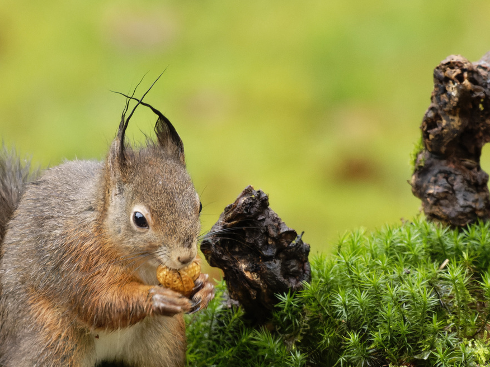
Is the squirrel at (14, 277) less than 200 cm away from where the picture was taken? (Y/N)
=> Y
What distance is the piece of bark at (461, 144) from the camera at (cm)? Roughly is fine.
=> 70 cm
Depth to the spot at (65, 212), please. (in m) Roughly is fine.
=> 0.65 m
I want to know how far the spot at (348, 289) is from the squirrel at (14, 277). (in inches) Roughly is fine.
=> 7 in
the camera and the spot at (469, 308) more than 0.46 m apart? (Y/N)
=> Y
